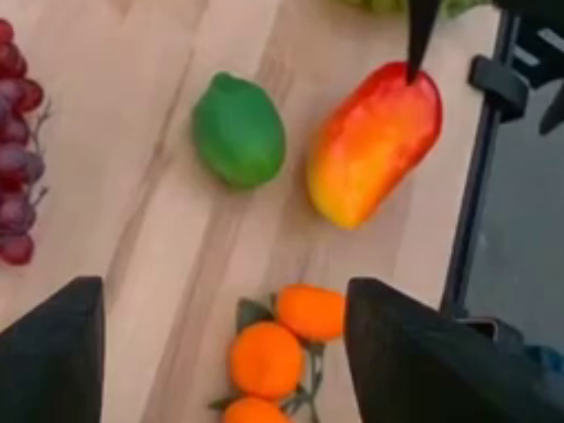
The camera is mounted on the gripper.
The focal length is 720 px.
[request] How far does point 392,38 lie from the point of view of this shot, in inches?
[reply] Roughly 21.3 in.
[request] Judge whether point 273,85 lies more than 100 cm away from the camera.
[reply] no
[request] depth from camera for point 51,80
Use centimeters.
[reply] 39.6 cm, roughly.
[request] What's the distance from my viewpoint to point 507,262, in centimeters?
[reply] Looks like 168.4 cm.
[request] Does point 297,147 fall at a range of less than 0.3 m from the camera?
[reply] no
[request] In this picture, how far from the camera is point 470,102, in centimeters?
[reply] Roughly 57.2 cm from the viewpoint.
